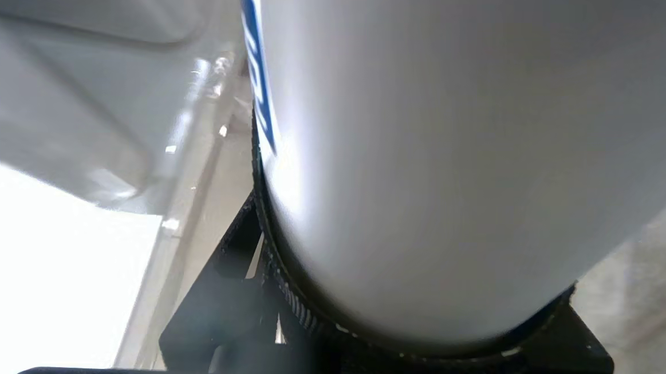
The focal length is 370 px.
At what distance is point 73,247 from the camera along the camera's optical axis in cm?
18.4

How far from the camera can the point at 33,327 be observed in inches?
7.06

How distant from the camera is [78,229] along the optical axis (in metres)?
0.185

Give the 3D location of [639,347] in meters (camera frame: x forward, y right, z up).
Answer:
(0.533, 0.448, -0.236)

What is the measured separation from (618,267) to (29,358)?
2.295ft

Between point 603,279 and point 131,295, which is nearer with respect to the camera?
point 131,295

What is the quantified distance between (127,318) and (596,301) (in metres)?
0.629

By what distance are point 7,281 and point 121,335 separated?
0.064 m

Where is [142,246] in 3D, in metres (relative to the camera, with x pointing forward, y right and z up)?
(0.188, -0.098, -0.031)

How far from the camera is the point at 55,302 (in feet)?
0.593

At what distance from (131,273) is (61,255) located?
0.036 metres

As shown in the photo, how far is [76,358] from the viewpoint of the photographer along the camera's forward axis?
0.177m

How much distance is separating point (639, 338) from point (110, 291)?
685mm

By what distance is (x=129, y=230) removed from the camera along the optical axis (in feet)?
0.617

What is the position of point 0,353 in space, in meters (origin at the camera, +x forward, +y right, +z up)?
(0.178, -0.163, -0.082)

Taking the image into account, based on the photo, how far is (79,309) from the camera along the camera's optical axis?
0.181 m

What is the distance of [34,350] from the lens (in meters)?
0.178

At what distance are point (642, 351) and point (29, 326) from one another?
2.358 ft

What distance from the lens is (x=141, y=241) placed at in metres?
0.189

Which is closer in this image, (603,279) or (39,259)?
(39,259)
